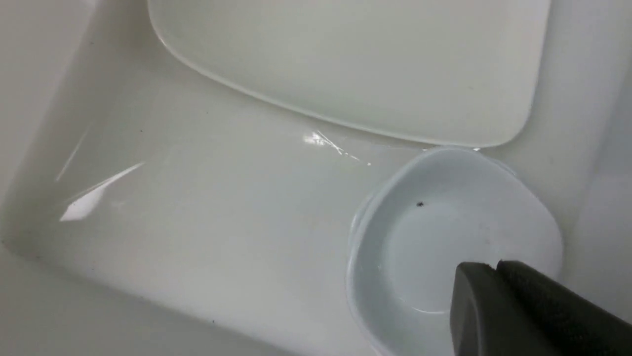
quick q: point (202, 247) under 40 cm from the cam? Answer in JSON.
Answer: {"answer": true}
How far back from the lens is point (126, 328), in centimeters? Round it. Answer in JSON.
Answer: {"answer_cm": 24}
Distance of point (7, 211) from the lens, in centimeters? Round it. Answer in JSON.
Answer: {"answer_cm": 23}
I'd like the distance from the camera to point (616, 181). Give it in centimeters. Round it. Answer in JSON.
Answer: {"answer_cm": 30}
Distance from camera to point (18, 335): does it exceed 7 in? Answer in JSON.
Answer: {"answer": true}
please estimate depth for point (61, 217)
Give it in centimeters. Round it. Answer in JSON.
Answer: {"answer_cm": 24}
